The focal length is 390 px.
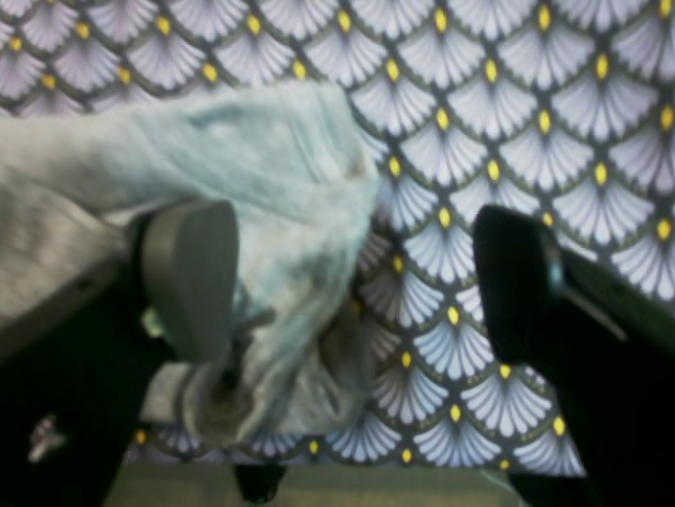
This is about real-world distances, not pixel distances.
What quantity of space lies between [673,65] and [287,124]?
142mm

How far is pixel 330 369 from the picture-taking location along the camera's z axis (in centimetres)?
14.4

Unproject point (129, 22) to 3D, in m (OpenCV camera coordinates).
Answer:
(-0.089, -0.100, 0.169)

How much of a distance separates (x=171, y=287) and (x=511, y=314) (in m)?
0.067

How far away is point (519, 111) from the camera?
14.5 centimetres

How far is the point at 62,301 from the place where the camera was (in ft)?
0.214

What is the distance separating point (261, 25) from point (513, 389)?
17.9cm

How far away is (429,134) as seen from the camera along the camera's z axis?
0.151m

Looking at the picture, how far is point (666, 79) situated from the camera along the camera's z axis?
13.5 cm

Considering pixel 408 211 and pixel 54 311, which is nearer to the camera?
pixel 54 311

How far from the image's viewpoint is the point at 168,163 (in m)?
0.138

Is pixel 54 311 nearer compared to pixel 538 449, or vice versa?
pixel 54 311

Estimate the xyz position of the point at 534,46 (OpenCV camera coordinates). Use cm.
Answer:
(7.5, -7.9, 14.4)

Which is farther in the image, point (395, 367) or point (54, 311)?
point (395, 367)

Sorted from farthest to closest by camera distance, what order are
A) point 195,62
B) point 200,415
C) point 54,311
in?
point 195,62 → point 200,415 → point 54,311

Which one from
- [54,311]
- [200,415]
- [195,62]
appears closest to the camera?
[54,311]

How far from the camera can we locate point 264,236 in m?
0.136

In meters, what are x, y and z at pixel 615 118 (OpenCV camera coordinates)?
(0.104, -0.050, 0.139)

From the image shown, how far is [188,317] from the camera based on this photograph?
0.243 feet

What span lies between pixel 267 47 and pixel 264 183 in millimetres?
66

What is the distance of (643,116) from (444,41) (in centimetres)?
7.9

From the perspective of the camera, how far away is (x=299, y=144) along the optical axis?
0.134 meters

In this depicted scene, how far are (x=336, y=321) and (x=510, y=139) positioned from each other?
0.099m
